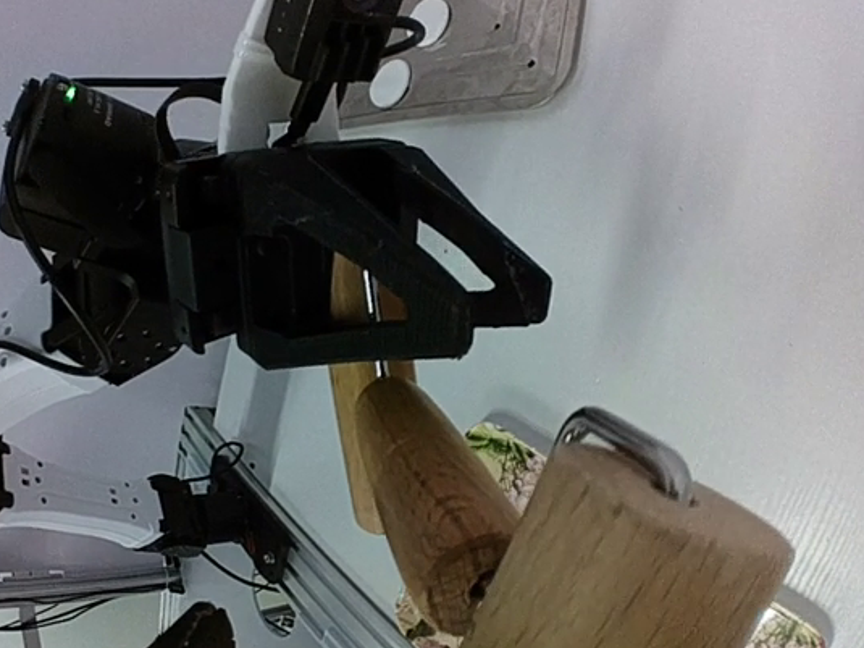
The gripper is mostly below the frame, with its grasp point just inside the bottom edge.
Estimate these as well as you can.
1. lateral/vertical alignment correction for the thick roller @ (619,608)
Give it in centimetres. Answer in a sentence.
Translate 2.0cm to the right and 3.9cm up.
